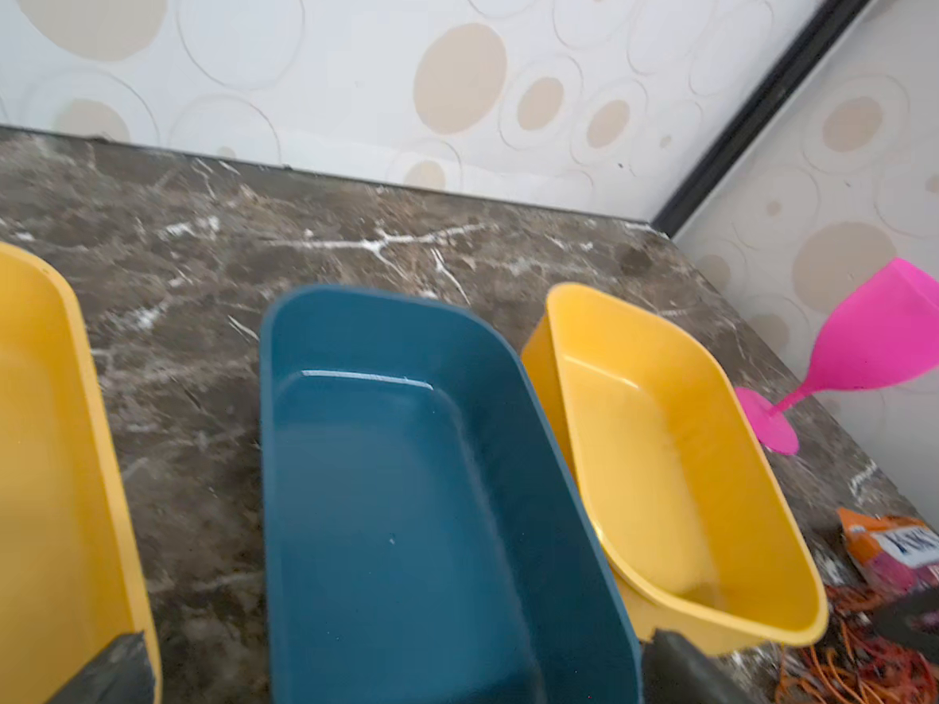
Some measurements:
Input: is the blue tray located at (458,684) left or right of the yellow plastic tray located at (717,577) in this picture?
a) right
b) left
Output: b
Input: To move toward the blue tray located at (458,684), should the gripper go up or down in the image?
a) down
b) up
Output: a
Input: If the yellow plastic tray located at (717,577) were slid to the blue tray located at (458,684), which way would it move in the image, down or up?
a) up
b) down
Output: b
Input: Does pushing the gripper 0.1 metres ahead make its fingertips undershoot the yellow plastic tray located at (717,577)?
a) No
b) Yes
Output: b
